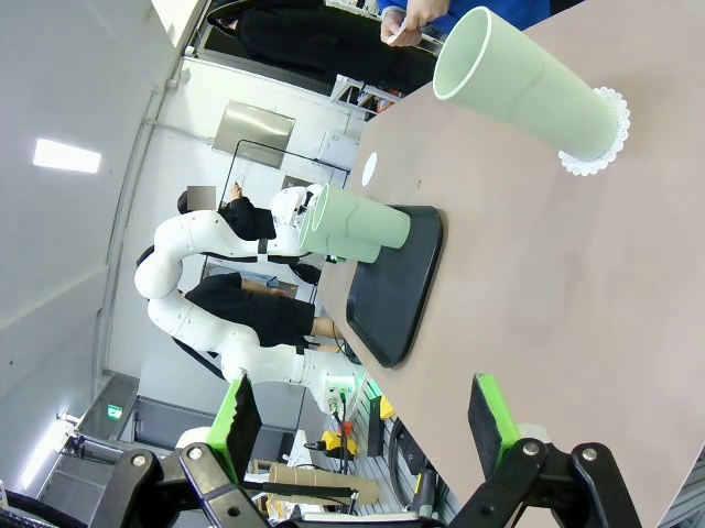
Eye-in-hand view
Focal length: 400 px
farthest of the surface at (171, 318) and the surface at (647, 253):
The surface at (171, 318).
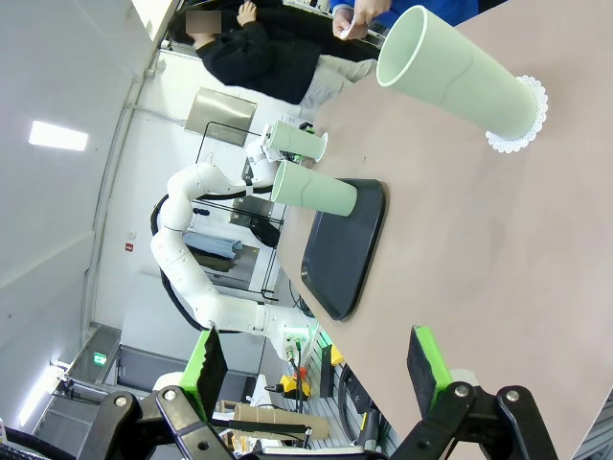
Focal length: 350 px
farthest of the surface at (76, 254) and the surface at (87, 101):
The surface at (76, 254).
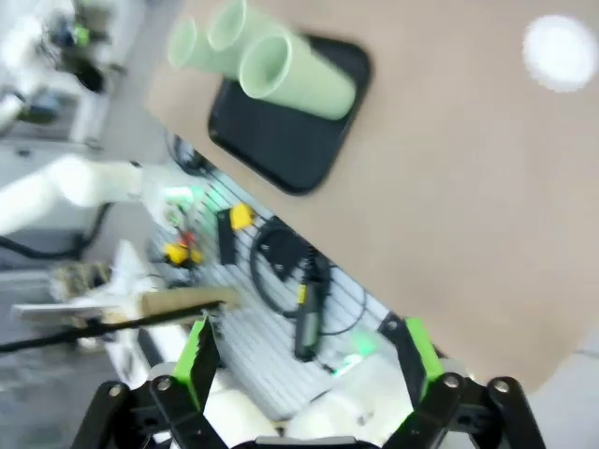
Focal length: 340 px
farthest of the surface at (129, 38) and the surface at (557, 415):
The surface at (129, 38).
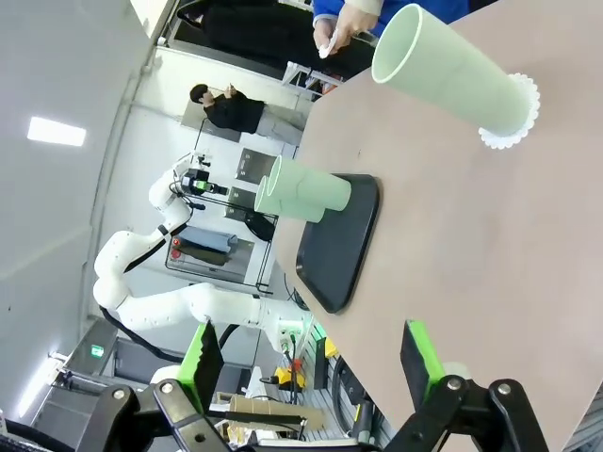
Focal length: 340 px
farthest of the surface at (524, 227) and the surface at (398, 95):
The surface at (398, 95).
